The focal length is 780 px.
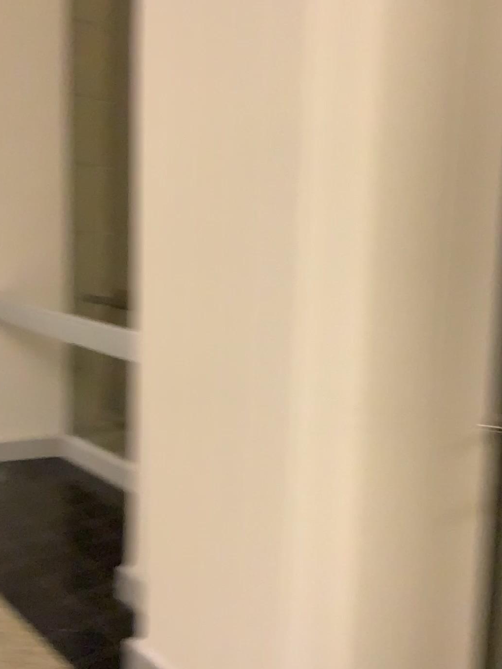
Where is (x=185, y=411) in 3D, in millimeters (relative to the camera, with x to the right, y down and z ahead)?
(-182, 213, 2200)

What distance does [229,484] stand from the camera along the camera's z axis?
2.08m

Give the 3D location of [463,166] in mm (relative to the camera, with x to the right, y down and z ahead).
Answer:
(470, -373, 1707)

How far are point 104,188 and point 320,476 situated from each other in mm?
3150

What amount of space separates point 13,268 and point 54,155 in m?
0.68

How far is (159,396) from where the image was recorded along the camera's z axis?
2.27 m

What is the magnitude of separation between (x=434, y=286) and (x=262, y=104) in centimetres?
60

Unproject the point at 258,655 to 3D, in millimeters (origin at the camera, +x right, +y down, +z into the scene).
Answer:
(20, 829, 2038)

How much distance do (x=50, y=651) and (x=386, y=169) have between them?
74.8 inches

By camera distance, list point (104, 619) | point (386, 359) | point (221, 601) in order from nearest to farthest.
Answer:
point (386, 359), point (221, 601), point (104, 619)

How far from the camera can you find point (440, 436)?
1.81 m

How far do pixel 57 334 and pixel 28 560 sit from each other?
40.0 inches

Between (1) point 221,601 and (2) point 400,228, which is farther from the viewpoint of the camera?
(1) point 221,601

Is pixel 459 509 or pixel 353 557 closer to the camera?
pixel 459 509

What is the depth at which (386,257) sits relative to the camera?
1897mm

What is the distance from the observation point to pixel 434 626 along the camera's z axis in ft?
6.09

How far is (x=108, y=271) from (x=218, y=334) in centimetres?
275

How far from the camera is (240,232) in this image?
1.97 m

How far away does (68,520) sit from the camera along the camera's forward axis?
12.1 ft

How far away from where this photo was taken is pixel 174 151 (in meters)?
2.16

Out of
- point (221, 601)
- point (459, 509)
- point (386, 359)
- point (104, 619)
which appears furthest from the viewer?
point (104, 619)

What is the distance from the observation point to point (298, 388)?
6.09ft
